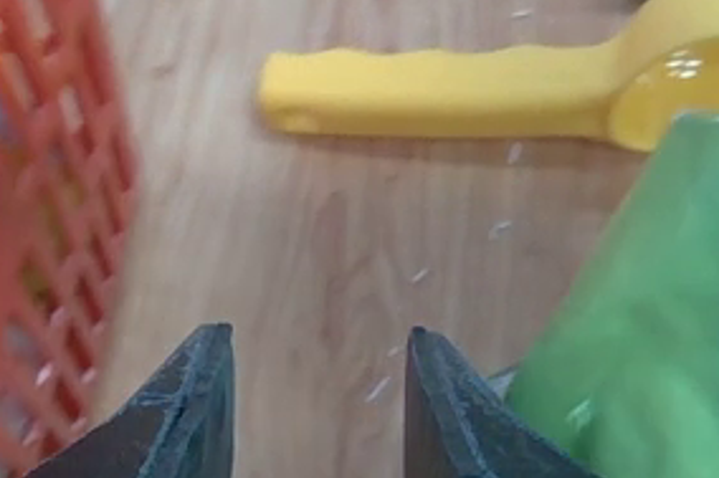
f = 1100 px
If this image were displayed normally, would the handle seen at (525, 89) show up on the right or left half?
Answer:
right
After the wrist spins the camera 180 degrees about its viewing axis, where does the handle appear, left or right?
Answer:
left
